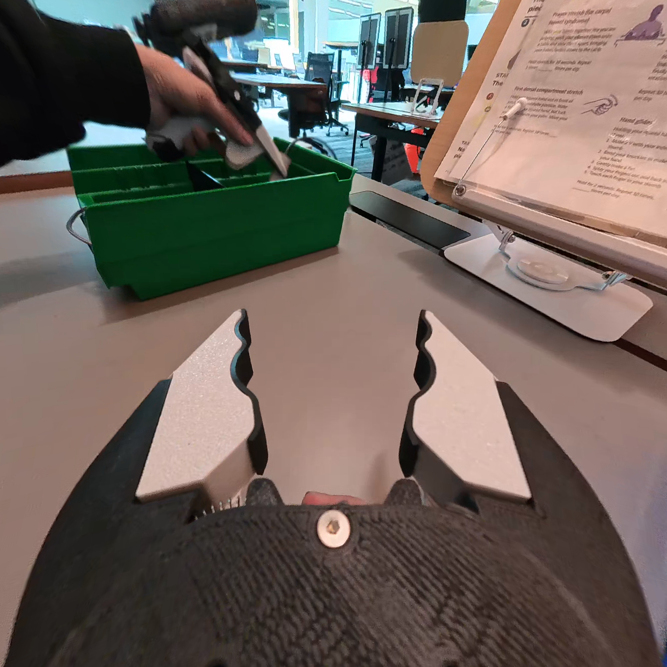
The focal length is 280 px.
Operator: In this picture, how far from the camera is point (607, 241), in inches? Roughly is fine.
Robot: About 9 in.
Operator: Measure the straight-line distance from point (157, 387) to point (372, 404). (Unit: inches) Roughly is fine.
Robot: About 7 in.
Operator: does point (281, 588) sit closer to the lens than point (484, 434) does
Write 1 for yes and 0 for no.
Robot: 1
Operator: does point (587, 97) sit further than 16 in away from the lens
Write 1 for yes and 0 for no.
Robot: 0
